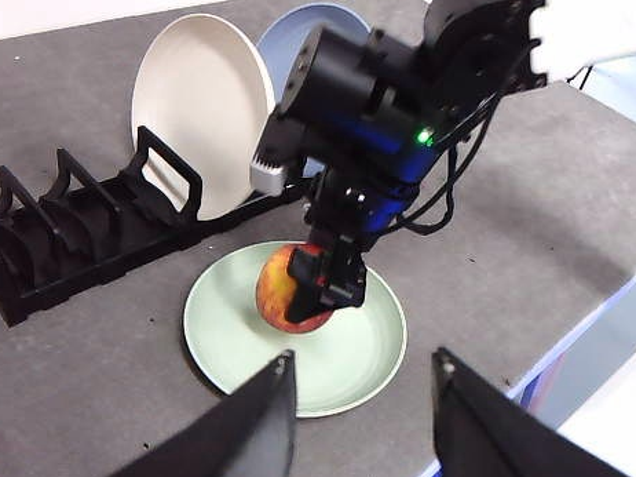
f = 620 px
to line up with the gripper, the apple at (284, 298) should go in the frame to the right.
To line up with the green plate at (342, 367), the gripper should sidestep left.
